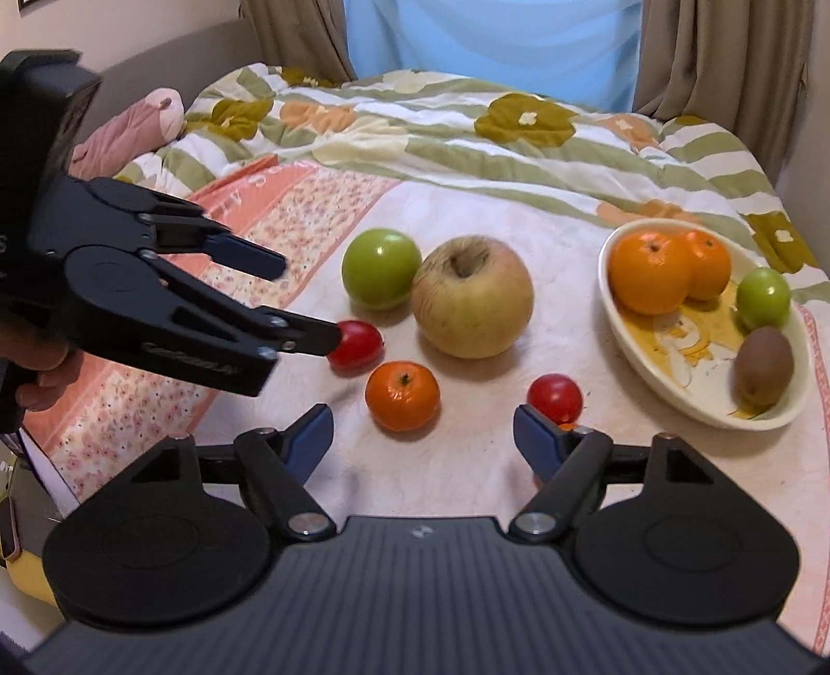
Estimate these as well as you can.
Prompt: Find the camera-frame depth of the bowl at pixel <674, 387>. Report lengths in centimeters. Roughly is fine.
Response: 18

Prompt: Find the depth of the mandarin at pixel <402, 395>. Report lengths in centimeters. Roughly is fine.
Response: 20

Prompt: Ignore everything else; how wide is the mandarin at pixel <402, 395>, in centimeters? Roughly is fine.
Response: 4

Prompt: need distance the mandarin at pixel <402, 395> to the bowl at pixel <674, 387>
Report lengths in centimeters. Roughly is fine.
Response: 15

